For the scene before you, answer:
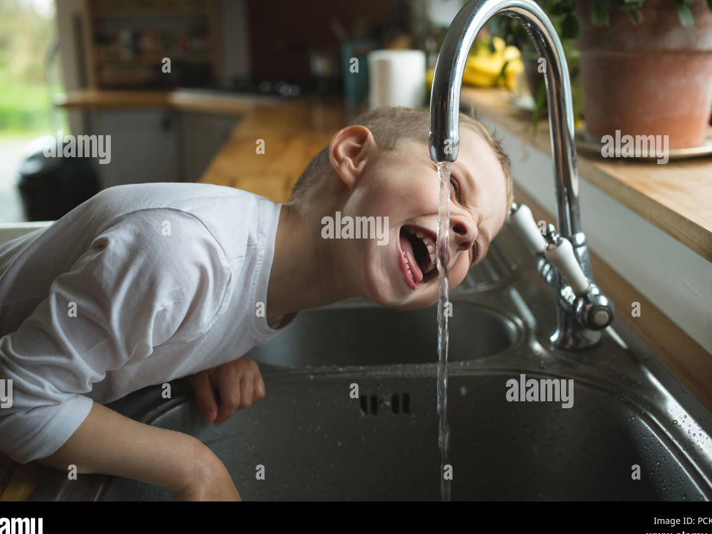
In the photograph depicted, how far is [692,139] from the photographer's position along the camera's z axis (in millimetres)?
1037

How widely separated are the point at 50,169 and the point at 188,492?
3313 mm

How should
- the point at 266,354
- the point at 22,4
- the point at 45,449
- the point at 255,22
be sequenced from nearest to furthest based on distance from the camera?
the point at 45,449 → the point at 266,354 → the point at 255,22 → the point at 22,4

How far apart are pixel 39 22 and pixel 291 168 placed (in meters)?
6.55

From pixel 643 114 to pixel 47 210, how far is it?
3209 millimetres

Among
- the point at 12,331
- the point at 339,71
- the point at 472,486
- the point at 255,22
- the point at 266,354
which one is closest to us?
the point at 12,331

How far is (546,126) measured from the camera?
55.7 inches

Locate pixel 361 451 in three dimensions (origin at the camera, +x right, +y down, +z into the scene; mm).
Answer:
(7, 224, 856)

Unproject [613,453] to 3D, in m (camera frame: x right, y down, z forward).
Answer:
(0.27, 0.19, 0.73)

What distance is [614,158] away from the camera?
42.0 inches

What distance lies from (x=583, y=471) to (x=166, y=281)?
19.1 inches

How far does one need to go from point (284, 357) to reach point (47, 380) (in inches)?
19.5

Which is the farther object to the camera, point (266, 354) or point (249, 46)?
point (249, 46)

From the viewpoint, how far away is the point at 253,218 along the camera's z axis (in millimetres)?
738

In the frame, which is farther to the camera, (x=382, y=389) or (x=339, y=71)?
(x=339, y=71)

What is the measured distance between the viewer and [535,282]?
42.1 inches

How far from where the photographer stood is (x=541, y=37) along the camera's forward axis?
2.30ft

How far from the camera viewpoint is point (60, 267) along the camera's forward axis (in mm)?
717

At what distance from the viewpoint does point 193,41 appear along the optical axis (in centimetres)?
467

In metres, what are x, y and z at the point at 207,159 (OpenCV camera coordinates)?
(-0.68, -0.50, 3.24)

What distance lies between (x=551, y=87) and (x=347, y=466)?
0.50 metres

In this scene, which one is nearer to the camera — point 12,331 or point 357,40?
point 12,331

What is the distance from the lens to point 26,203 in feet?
11.6
